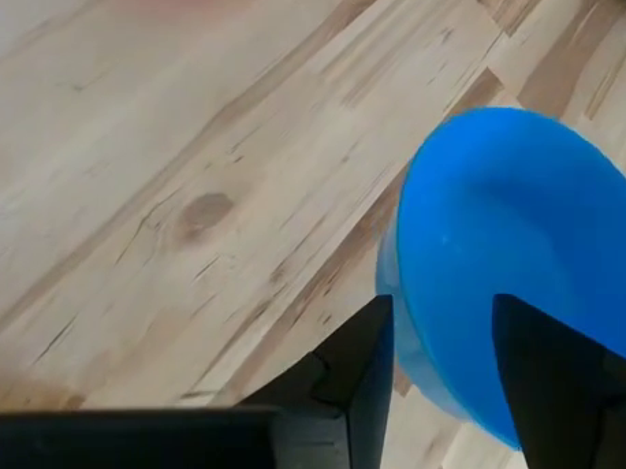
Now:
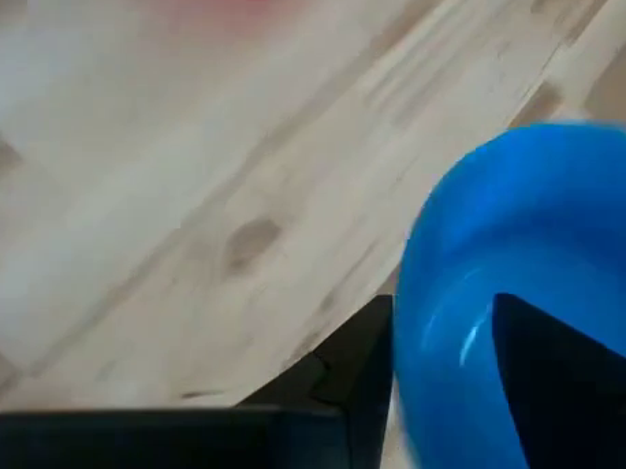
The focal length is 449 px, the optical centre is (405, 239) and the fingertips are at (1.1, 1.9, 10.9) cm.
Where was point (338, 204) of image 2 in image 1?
[289, 180]
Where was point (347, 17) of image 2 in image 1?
out of view
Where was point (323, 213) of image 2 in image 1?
[275, 188]
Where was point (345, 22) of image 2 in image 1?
[300, 1]
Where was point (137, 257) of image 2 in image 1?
[88, 226]
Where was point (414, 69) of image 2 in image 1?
[365, 50]
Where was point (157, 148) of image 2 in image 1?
[110, 118]
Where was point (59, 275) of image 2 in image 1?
[5, 243]
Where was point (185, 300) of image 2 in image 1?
[138, 268]
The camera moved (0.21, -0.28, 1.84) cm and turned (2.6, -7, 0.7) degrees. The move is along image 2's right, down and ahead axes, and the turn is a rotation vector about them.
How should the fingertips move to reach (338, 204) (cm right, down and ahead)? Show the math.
Same point in image 1: (289, 180)
Lens distortion: small
Without the rotation = (289, 180) rotated by (-2.6, 7, -0.7) degrees = (346, 203)
Shift in x = 346 − 338 = 8 px, too small to triangulate
Depth by eye ≈ 24.4 cm
Right of the camera = (x − centre x) × depth ÷ focal length = (338 − 405) × 24.4 ÷ 449 = -3.6 cm
Down from the camera = (y − centre y) × depth ÷ focal length = (204 − 239) × 24.4 ÷ 449 = -1.9 cm
Offset = (right, down, depth) − fingertips = (-3.6, -1.9, 24.4) − (1.1, 1.9, 10.9) = (-4.7, -3.8, 13.5) cm
Between the fingers? no
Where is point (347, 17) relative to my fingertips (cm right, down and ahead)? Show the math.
Same point in image 1: out of view, so can't triangulate
Depth by eye ≈ 26.8 cm
Right of the camera ≈ -3.5 cm
Down from the camera ≈ -13.4 cm
Offset = (right, down, depth) − fingertips = (-3.5, -13.4, 26.8) − (1.1, 1.9, 10.9) = (-4.6, -15.3, 15.9) cm
Between the fingers? no
